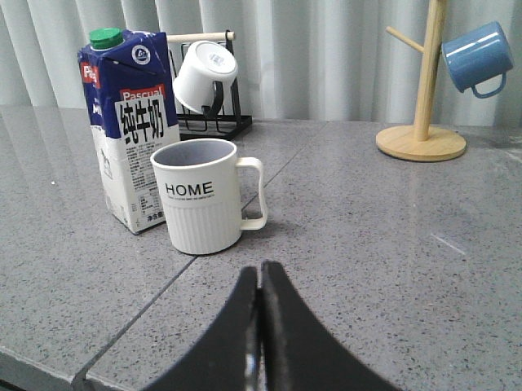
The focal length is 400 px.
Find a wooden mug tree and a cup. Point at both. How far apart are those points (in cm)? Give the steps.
Wooden mug tree: at (419, 142), depth ≈ 60.3 cm
Cup: at (194, 170), depth ≈ 35.5 cm
Gap across the image ≈ 30.2 cm
Depth gap = 60.3 - 35.5 = 24.8 cm
Straight-line distance = √(gap across the image² + depth gap²) = √(30.2² + 24.8²) = 39.1 cm
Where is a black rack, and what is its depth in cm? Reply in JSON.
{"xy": [225, 125], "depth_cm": 77.6}
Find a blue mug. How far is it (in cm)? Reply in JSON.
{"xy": [477, 56], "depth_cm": 52.4}
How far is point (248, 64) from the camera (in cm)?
79.5
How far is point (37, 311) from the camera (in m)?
0.342
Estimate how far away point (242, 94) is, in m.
0.824
